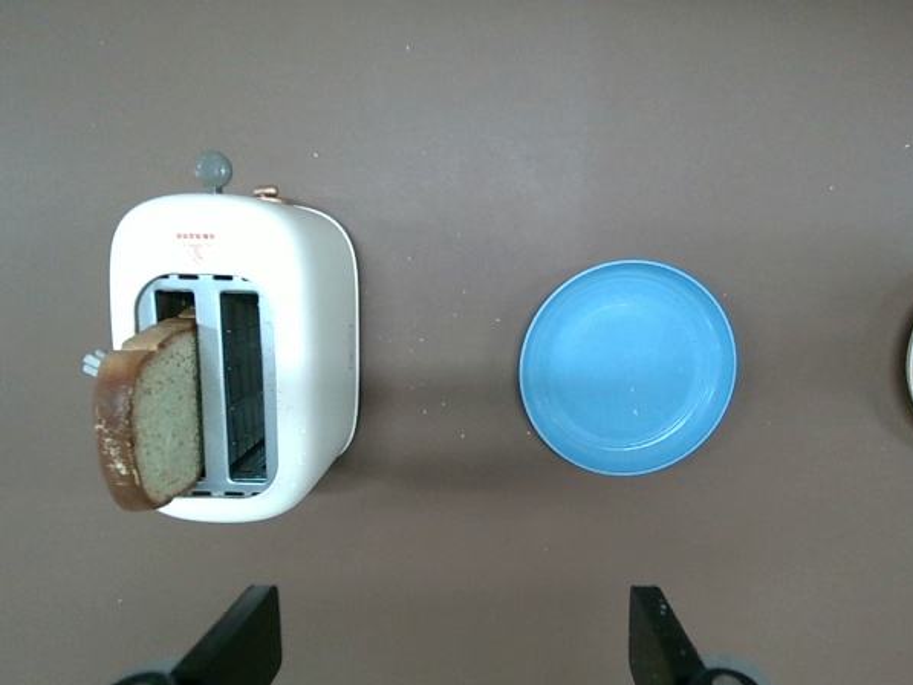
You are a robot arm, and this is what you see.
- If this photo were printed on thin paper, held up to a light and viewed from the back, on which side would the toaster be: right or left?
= right
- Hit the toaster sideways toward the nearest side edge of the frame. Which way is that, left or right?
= left
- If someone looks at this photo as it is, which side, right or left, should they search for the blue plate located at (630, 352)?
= right
